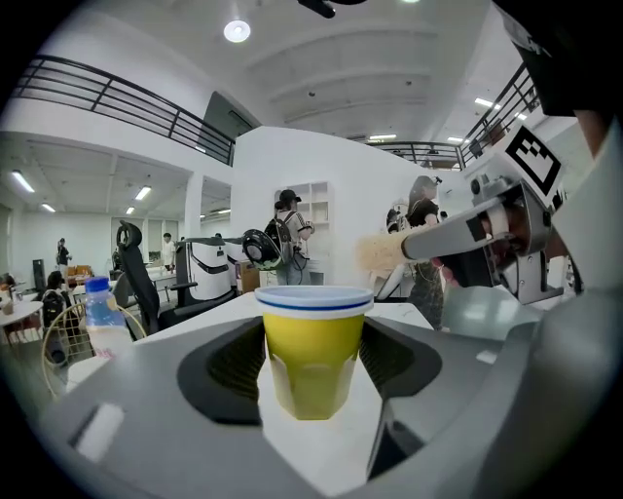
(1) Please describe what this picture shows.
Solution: A wide-angle view from a gripper shows its dark fingers around a cup, with several people, chairs and tables in a large white room with railed upper levels behind it.
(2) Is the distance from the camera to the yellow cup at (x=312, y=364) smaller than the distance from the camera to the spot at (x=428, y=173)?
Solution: yes
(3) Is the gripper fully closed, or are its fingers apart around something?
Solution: The gripper's fingers are apart, with an object between them.
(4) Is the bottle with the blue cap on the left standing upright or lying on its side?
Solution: The bottle is standing upright.
